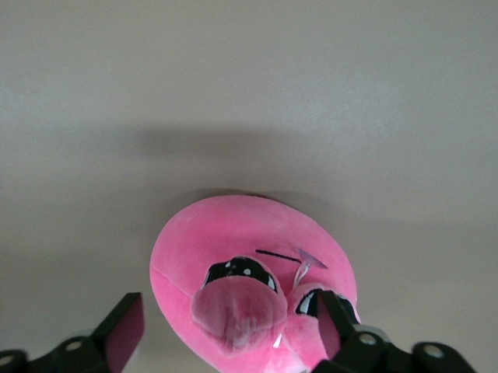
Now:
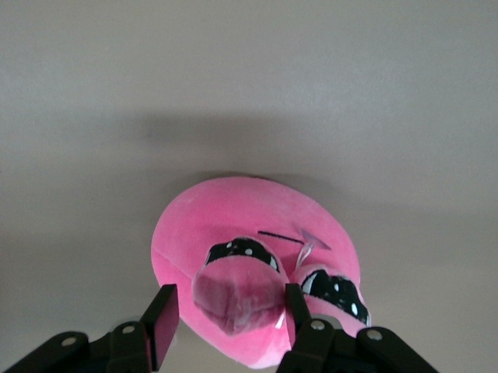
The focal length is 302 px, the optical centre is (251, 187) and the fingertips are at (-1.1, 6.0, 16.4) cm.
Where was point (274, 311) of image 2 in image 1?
[272, 331]
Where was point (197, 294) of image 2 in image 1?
[196, 314]
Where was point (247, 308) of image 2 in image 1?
[245, 329]
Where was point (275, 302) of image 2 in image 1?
[273, 323]
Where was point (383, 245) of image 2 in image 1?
[379, 262]
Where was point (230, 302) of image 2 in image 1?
[229, 323]
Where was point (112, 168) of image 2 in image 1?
[111, 184]
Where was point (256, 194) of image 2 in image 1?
[254, 212]
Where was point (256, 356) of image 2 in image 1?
out of view
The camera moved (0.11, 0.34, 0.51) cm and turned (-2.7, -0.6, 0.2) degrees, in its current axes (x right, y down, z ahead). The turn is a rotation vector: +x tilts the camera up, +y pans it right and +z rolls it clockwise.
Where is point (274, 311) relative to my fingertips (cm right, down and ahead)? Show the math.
Match in image 1: (272, 331)
Lens distortion: small
Without the rotation = (272, 331) rotated by (2.7, 0.6, -0.2) degrees = (275, 314)
Shift in y = 314 - 311 = 3 px, too small to triangulate
Depth by eye ≈ 16.5 cm
Right of the camera = (x - centre x) · depth / focal length = (274 - 251) · 16.5 / 302 = 1.3 cm
Down from the camera = (y - centre y) · depth / focal length = (311 - 187) · 16.5 / 302 = 6.8 cm
From the fingertips = (right, down, depth) - fingertips = (1.3, 6.8, 16.5) - (-1.1, 6.0, 16.4) = (2.4, 0.8, 0.1) cm
Between the fingers? maybe
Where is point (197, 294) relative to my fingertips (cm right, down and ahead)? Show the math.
Match in image 1: (196, 314)
Lens distortion: small
Without the rotation = (196, 314) rotated by (2.7, 0.6, -0.2) degrees = (201, 298)
Shift in x = 201 - 197 = 4 px, too small to triangulate
Depth by eye ≈ 16.6 cm
Right of the camera = (x - centre x) · depth / focal length = (197 - 251) · 16.6 / 302 = -3.0 cm
Down from the camera = (y - centre y) · depth / focal length = (294 - 187) · 16.6 / 302 = 5.9 cm
From the fingertips = (right, down, depth) - fingertips = (-3.0, 5.9, 16.6) - (-1.1, 6.0, 16.4) = (-1.9, -0.1, 0.2) cm
Between the fingers? yes
